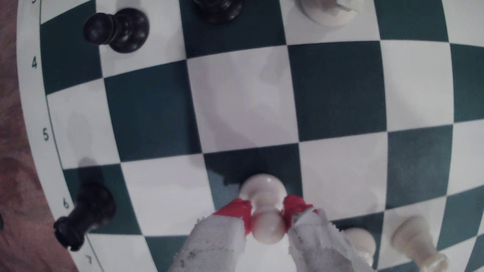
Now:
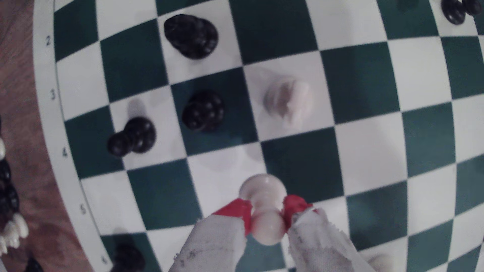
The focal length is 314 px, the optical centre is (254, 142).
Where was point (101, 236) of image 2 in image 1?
[64, 170]
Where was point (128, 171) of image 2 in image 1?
[106, 79]
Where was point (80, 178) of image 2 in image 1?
[47, 93]
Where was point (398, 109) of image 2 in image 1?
[444, 39]
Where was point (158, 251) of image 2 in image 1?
[133, 191]
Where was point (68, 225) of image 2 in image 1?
[28, 157]
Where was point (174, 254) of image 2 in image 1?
[153, 196]
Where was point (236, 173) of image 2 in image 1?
[251, 84]
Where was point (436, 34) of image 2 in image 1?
out of view
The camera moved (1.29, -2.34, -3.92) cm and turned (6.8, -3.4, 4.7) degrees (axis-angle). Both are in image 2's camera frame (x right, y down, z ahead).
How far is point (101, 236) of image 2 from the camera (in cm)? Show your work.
Same point in image 1: (64, 170)
Lens distortion: too large to triangulate
Depth ≈ 16.7 cm
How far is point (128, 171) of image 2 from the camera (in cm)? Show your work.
Same point in image 1: (106, 79)
Lens distortion: too large to triangulate
Depth ≈ 15.7 cm
